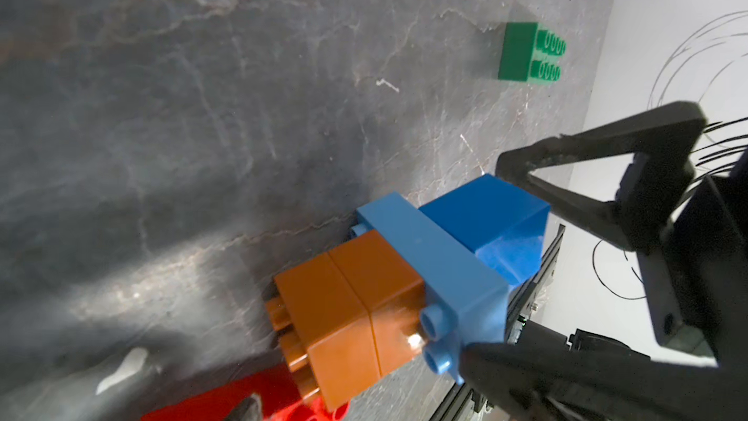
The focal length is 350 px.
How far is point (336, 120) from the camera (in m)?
0.121
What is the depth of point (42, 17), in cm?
5.9
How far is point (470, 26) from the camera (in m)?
0.181
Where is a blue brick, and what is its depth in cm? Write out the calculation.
Pixel: (491, 214)
Opposite edges: (459, 187), (540, 254)
Span in the image = √((540 - 459)² + (254 - 187)²) = 105 px
Physical span ≈ 3.9 cm
Distance from the camera = focal length · physical span / span in the image = 350 · 3.9 / 105 = 13.0 cm
